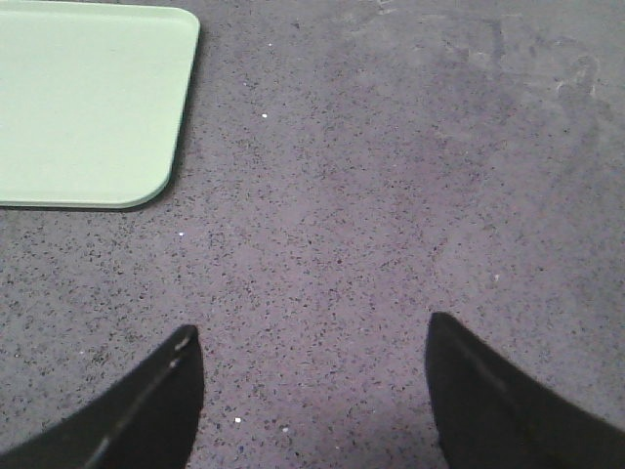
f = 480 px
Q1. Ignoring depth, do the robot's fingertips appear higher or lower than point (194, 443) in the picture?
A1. Higher.

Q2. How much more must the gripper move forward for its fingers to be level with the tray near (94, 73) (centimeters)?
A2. Approx. 37.5 centimeters.

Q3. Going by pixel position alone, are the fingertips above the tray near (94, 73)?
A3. No.

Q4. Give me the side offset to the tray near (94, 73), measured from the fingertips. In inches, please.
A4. Left: 8.2 inches.

